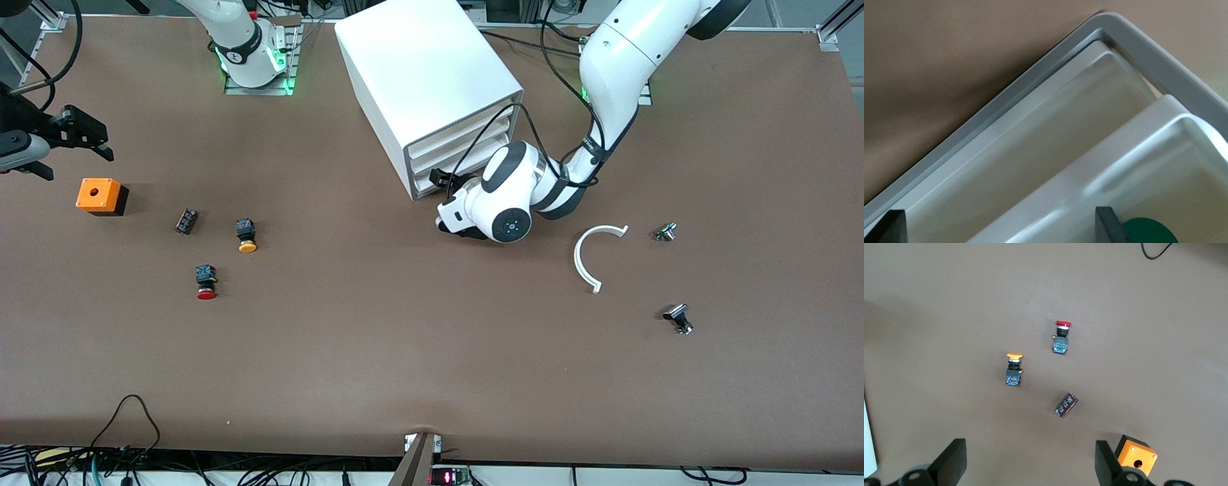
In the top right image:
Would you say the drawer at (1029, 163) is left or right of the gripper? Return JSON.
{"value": "right"}
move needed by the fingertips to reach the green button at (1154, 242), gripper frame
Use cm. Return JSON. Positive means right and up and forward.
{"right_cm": 8.3, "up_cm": -2.5, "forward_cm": 2.0}
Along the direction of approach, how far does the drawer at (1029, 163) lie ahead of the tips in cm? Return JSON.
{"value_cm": 3.8}
